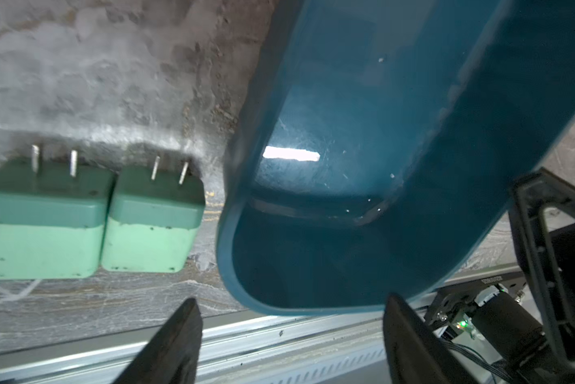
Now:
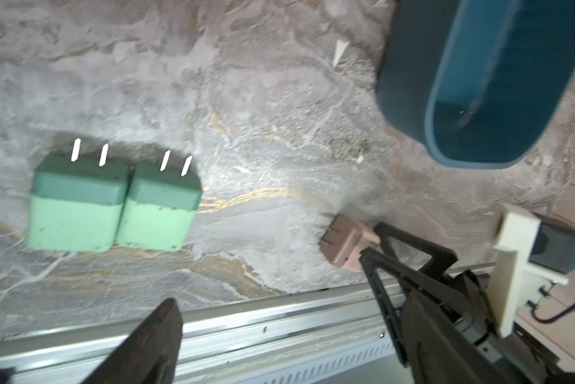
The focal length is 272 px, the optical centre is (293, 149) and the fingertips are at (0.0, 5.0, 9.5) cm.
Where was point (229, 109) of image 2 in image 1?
[239, 97]
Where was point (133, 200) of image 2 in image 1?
[115, 220]
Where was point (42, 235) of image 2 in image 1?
[4, 265]
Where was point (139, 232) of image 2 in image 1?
[128, 255]
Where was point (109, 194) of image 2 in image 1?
[84, 215]
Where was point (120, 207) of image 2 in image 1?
[100, 228]
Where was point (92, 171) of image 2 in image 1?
[59, 187]
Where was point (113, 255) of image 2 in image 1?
[103, 272]
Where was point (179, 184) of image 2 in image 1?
[174, 198]
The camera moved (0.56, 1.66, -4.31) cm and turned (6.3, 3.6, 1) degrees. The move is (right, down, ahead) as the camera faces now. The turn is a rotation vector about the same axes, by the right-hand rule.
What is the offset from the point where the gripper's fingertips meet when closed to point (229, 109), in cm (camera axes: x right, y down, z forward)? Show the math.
Match in image 1: (239, 97)
Lens distortion: small
Corrected for the turn = (239, 97) rotated by (-6.3, -3.6, -1) degrees = (221, 128)
Shift in y = 128 - 109 = 19 px
Pixels from centre = 128 - 149 = -21 px
Depth = (focal length * move down - pixels from centre * move ahead) / shift = (272 * 1.66 - (-21) * (-4.31)) / 19 = (451.52 - 90.51) / 19 = 361.01 / 19 = 19.0 cm
Right of the camera = (x - centre x) * depth / focal length = (229 - 293) * 19.0 / 272 = -4.5 cm
Down from the camera = (y - centre y) * depth / focal length = (109 - 149) * 19.0 / 272 = -2.8 cm
Offset = (right, down, depth) - fingertips = (-4.5, -2.8, 19.0) - (0.0, 5.0, 9.5) = (-4.5, -7.8, 9.5) cm
Between the fingers? no
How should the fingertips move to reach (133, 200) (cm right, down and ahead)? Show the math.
Match in image 1: (115, 220)
Lens distortion: small
Corrected for the turn = (115, 220) rotated by (-6.3, -3.6, -1) degrees = (84, 261)
Shift in y = 261 - 200 = 61 px
Pixels from centre = 261 - 149 = 112 px
Depth = (focal length * move down - pixels from centre * move ahead) / shift = (272 * 1.66 - 112 * (-4.31)) / 61 = (451.52 - (-482.72)) / 61 = 934.24 / 61 = 15.3 cm
Right of the camera: about -9.0 cm
Down from the camera: about 2.6 cm
Offset = (right, down, depth) - fingertips = (-9.0, 2.6, 15.3) - (0.0, 5.0, 9.5) = (-9.0, -2.4, 5.8) cm
Between the fingers? no
